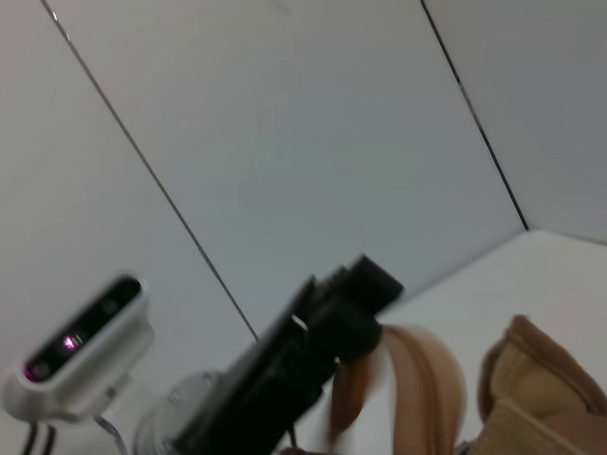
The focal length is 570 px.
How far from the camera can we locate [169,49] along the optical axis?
26.82 inches

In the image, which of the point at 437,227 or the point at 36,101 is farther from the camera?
the point at 437,227

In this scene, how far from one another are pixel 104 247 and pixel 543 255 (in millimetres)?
550

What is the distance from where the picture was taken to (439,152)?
0.787 metres

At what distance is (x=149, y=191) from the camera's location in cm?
70.2

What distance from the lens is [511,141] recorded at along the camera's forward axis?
0.742m

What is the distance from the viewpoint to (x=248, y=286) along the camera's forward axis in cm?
75.5

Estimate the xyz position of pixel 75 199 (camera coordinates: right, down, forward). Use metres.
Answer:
(-0.277, -0.035, 0.684)

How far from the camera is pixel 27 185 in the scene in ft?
2.194

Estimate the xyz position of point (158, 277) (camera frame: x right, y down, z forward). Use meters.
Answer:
(-0.190, 0.061, 0.724)

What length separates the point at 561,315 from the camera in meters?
0.609

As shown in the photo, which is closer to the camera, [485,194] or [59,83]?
[59,83]

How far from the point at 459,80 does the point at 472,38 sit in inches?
3.08

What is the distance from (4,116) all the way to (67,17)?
132mm

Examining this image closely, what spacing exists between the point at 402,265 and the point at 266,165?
0.239 m

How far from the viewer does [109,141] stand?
0.682m

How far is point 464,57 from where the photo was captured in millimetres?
734

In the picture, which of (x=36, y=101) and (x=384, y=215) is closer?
(x=36, y=101)

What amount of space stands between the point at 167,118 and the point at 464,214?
422 mm

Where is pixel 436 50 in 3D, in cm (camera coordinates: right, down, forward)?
(16.7, -23.5, 76.2)

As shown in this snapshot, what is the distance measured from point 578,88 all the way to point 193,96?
42.8 centimetres
